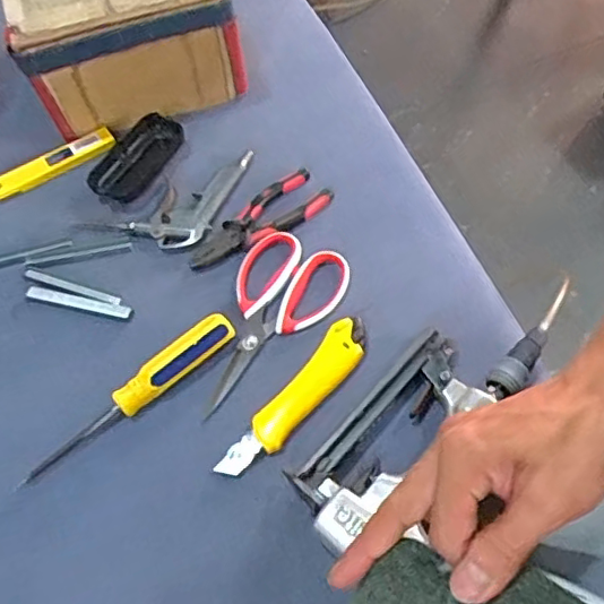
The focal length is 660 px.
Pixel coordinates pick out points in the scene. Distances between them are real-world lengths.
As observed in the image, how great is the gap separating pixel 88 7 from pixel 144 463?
43.3 centimetres

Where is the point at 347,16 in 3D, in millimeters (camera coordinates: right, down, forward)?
(137, -836, 1909)

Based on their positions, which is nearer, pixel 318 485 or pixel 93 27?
pixel 318 485

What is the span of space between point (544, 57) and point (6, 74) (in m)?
1.534

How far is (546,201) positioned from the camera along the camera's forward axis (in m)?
1.590

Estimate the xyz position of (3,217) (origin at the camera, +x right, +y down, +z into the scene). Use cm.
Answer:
(-30.2, -8.6, 69.8)

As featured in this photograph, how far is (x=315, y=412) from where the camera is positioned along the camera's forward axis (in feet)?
1.816

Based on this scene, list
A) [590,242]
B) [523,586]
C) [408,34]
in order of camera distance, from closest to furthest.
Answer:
1. [523,586]
2. [590,242]
3. [408,34]

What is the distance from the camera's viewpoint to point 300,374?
566 mm

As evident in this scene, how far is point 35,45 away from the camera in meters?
0.638

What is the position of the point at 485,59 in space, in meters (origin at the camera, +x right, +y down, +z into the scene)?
(0.533, -0.701, 1.852)

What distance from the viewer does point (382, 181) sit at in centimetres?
69.2

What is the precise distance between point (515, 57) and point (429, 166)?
49.8 cm

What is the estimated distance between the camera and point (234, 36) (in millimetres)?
702

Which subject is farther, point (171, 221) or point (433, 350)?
point (171, 221)

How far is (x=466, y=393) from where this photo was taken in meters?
0.529

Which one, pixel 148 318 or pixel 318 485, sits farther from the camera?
pixel 148 318

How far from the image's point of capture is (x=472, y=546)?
300 mm

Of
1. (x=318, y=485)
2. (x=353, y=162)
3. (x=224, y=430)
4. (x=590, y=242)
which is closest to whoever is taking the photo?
(x=318, y=485)

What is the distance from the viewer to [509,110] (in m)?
1.744

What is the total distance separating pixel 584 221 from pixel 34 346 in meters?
1.379

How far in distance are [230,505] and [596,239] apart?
136.5 cm

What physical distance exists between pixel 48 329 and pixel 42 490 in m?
0.150
